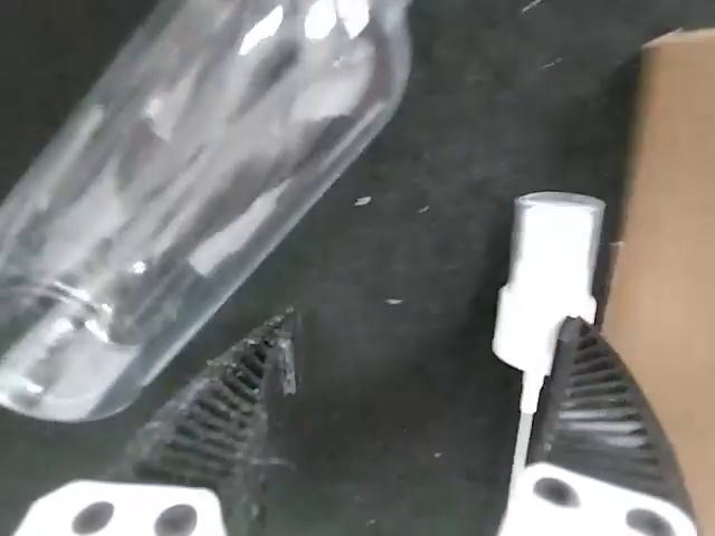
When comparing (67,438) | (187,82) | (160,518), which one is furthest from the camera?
(67,438)

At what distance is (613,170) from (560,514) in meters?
0.090

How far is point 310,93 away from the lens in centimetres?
11.3

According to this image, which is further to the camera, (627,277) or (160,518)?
(627,277)

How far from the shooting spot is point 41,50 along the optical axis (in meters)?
0.106

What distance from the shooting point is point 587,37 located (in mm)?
118

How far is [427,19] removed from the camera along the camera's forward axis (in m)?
0.113

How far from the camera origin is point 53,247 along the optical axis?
118 mm

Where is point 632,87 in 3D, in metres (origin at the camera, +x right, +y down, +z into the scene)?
(0.068, -0.042, 0.122)

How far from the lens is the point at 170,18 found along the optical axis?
0.349ft

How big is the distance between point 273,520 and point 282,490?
0.012m

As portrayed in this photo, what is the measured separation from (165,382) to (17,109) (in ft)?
0.243

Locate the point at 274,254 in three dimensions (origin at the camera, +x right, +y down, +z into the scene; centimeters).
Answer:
(-1.9, -0.2, 12.7)

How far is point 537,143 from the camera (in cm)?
12.4

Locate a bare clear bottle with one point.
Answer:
(191,168)

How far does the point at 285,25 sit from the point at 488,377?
0.106 metres

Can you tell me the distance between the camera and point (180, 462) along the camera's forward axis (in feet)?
0.280

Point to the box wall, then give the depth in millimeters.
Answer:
(676, 223), 113 millimeters

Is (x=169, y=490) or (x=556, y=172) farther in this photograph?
(x=556, y=172)
